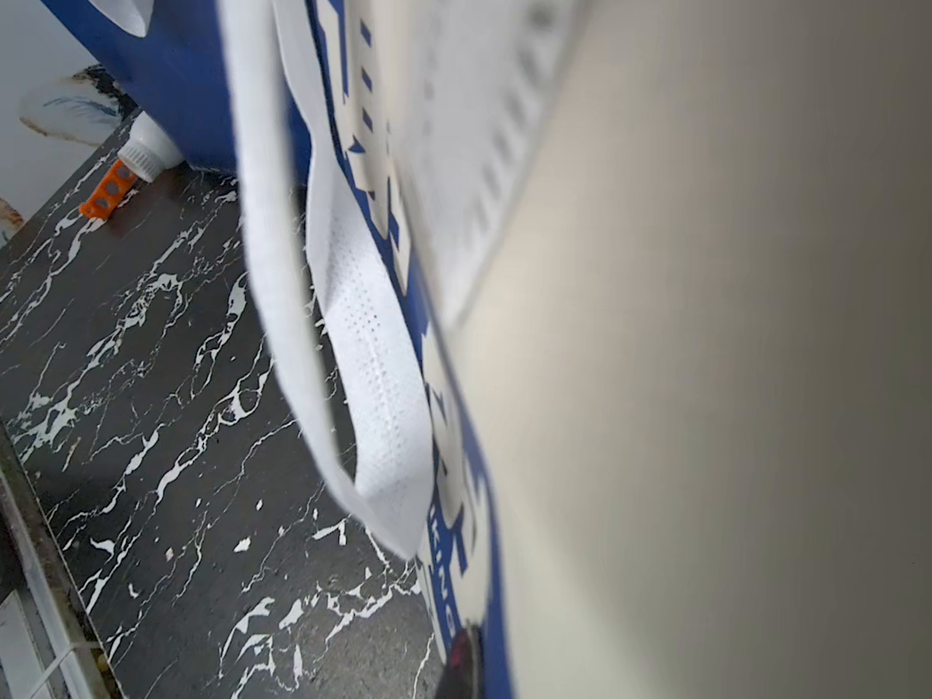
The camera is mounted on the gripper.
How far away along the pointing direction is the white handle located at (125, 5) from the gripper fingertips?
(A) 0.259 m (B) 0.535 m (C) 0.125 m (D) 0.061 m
A
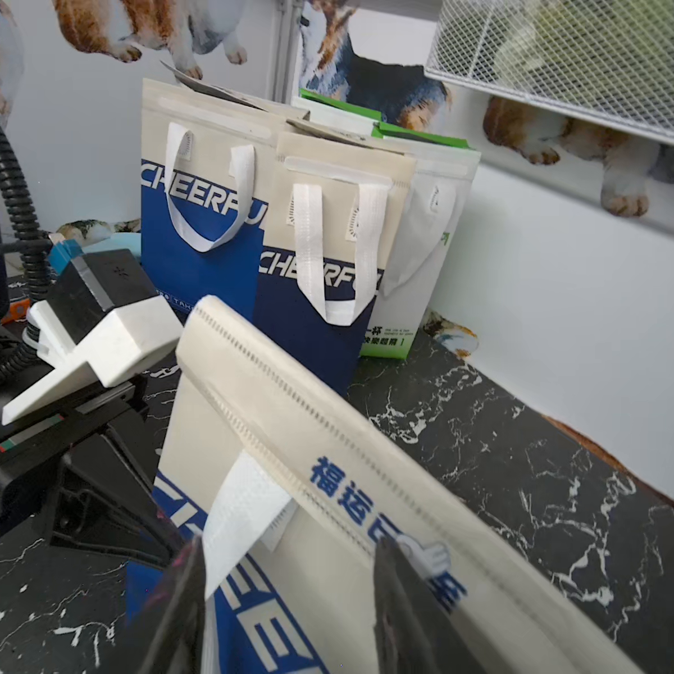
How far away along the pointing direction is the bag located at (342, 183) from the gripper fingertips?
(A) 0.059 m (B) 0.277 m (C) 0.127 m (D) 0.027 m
B
